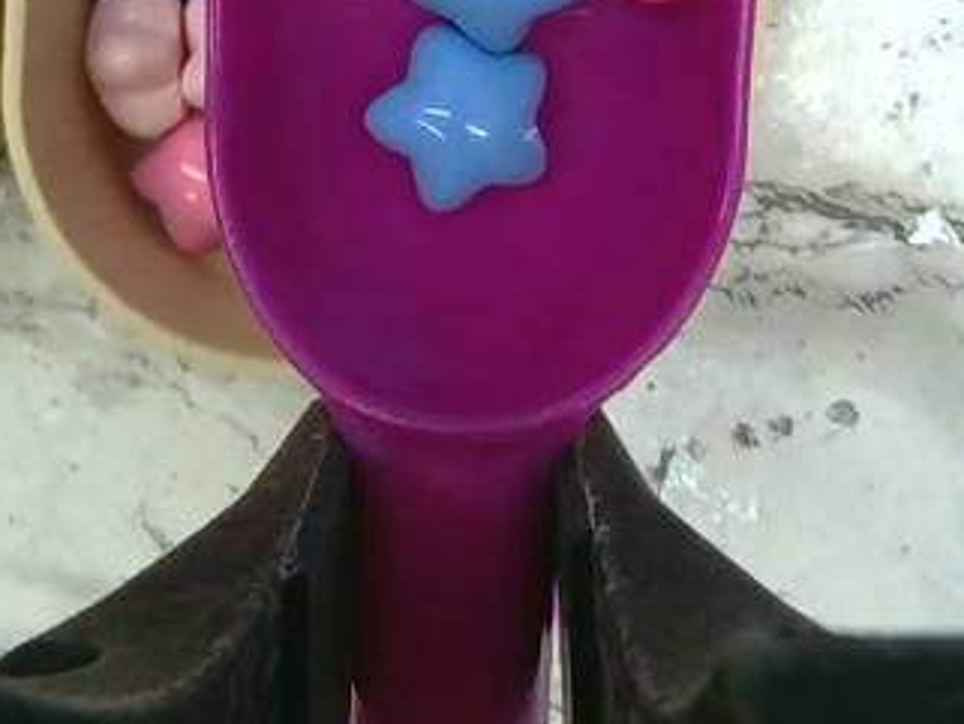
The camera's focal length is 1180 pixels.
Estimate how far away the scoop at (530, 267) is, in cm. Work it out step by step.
Actual span ≈ 5.2 cm
Edges: (238, 267), (713, 267)
Span in pixels = 713 - 238 = 475 px
Depth = focal length × actual span / span in pixels = 1180 × 5.2 / 475 = 12.9 cm
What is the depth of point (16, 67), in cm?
15.7
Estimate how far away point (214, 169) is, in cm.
13.0
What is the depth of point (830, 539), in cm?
22.6
